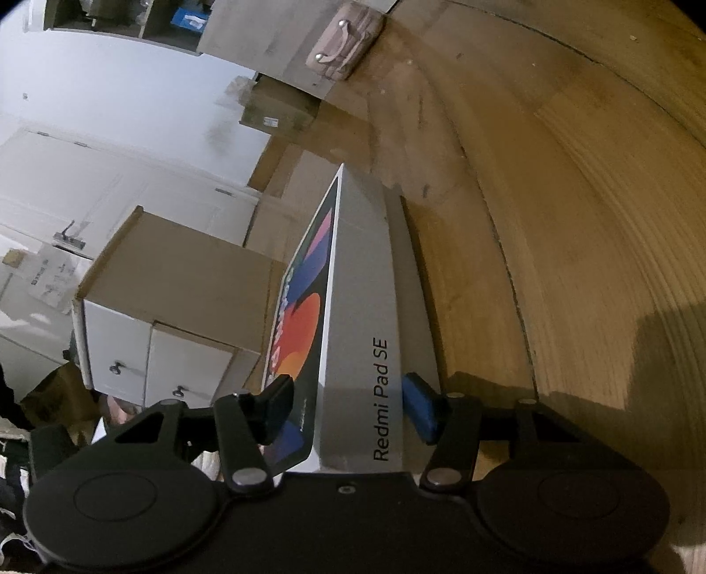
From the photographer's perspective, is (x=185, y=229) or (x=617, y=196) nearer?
(x=617, y=196)

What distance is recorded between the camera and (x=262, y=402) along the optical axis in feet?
0.360

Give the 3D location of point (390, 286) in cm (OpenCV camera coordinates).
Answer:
(2.6, -1.1, 18.2)

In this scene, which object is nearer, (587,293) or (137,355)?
(587,293)

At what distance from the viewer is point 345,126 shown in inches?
25.16

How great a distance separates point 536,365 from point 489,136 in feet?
0.584

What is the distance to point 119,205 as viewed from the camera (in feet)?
4.545

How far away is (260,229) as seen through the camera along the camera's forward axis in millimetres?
1262

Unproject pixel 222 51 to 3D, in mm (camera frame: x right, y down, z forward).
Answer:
(-490, -1019, 947)

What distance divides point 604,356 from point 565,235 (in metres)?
0.067

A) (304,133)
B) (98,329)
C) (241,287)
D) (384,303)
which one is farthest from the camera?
(304,133)

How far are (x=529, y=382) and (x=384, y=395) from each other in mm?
70

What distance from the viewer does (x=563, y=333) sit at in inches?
4.95

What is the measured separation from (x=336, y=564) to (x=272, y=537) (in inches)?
0.45

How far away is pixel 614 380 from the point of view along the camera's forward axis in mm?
95

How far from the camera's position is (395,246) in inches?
8.68

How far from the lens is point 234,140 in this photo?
63.54 inches

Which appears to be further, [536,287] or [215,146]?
[215,146]

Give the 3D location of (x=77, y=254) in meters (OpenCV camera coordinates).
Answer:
(-1.273, -0.253, 1.163)

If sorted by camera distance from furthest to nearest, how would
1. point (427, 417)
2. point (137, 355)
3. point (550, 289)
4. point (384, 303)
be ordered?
1. point (137, 355)
2. point (384, 303)
3. point (550, 289)
4. point (427, 417)

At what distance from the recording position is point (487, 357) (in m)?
0.163

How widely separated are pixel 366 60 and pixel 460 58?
635 mm

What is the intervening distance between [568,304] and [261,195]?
196.1 cm
